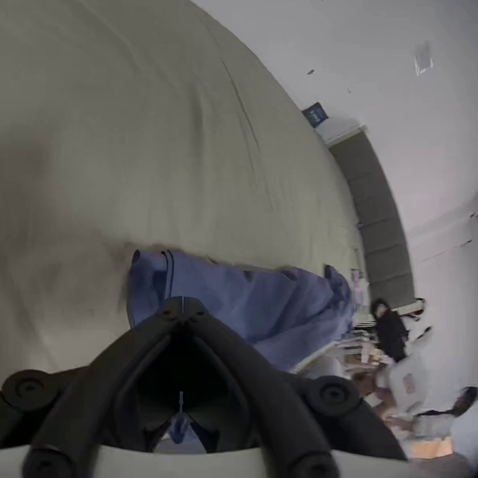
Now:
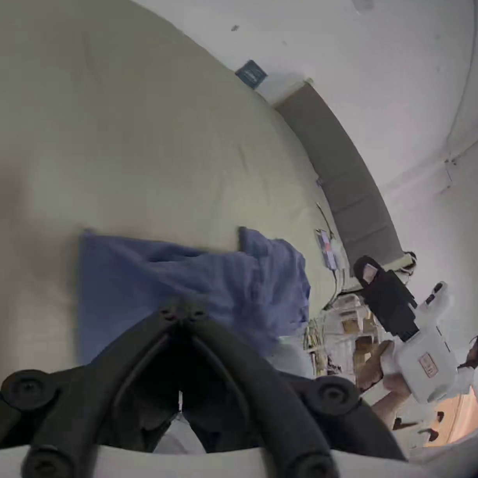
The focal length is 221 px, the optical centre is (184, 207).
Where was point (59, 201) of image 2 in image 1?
[264, 242]
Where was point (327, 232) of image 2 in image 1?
[358, 272]
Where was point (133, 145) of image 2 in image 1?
[282, 198]
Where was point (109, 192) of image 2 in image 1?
[280, 237]
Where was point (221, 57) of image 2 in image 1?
[293, 95]
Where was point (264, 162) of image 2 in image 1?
[329, 208]
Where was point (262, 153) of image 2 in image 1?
[327, 199]
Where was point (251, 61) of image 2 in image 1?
[318, 103]
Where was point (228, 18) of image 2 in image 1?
[307, 61]
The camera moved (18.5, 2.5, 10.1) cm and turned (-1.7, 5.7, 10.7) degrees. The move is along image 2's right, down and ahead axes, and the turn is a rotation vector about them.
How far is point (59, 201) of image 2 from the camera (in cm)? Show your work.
In image 1: (264, 242)
Lens distortion: too large to triangulate
Estimated depth ≈ 17.0 cm
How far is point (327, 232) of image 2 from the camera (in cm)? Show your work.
In image 1: (358, 272)
Lens distortion: too large to triangulate
Estimated depth ≈ 81.1 cm
